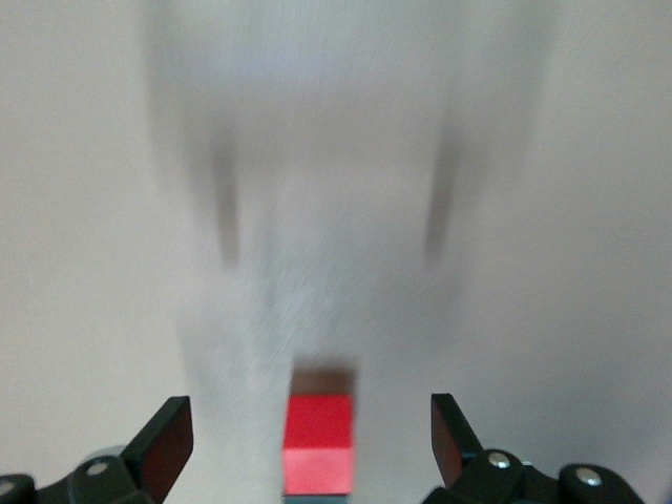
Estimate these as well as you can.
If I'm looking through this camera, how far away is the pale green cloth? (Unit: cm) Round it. pale green cloth not found
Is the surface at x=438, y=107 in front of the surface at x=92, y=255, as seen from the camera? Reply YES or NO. YES
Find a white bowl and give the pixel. not visible
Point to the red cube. x=318, y=453
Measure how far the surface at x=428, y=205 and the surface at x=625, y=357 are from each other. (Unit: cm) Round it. about 13 cm
